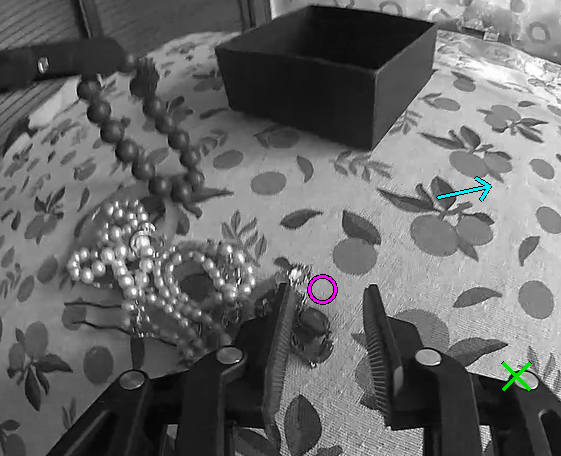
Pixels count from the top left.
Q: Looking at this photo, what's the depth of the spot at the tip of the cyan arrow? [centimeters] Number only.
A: 16.2
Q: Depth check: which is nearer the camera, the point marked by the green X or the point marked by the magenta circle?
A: point marked by the green X
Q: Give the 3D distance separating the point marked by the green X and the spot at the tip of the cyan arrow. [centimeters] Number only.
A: 13.8
